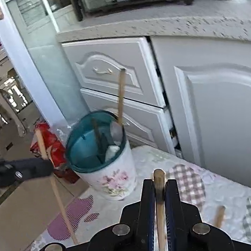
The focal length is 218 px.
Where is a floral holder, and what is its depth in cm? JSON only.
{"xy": [114, 181], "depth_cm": 37.3}
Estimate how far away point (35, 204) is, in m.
1.138
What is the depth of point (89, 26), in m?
0.597
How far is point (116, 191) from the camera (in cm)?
39.8
